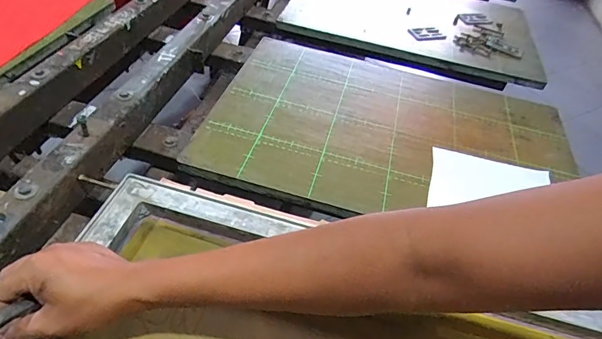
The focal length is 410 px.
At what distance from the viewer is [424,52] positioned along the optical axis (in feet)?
2.978

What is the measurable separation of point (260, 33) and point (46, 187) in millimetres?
647

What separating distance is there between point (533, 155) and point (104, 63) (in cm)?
74.4

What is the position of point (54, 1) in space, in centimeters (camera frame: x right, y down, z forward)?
(-55.0, -37.4, 91.6)

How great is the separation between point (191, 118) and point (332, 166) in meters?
0.298

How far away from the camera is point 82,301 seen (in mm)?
334

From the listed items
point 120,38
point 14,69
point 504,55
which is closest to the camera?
point 14,69

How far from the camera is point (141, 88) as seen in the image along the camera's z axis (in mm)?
608

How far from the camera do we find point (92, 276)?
346 millimetres

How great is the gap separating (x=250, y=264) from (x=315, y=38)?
0.708m

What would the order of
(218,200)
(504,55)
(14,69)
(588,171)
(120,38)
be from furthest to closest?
(588,171) → (504,55) → (120,38) → (14,69) → (218,200)

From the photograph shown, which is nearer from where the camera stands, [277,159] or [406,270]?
[406,270]

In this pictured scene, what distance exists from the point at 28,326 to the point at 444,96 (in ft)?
2.331

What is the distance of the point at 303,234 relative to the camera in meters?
0.350

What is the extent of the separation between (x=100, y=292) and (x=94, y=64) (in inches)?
19.11

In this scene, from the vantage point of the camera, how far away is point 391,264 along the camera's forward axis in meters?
0.312

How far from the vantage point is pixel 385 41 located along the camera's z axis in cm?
93.6

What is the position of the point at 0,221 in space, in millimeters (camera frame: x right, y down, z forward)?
(-311, 54, 425)

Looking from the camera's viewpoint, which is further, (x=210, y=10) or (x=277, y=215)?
(x=210, y=10)

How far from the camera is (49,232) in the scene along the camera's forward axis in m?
0.469

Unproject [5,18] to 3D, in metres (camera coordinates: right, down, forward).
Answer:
(-0.655, -0.335, 0.911)

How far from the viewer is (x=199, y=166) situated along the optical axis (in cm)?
57.4

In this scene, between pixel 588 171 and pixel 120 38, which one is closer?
pixel 120 38
